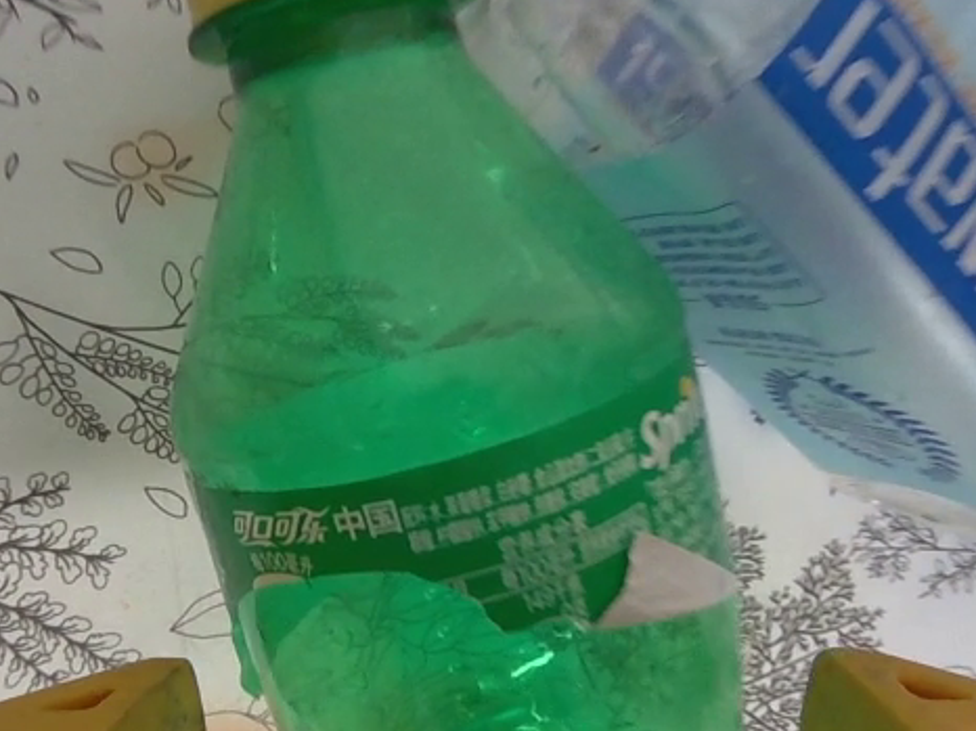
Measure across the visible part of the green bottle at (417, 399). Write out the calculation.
True size ≈ 5.5 cm
Edge pixels: (181, 448), (690, 344)
Size in pixels = √((690 - 181)² + (448 - 344)²) = 520 px
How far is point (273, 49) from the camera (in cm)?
8.3
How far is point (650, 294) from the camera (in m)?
0.088
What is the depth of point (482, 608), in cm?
7.5
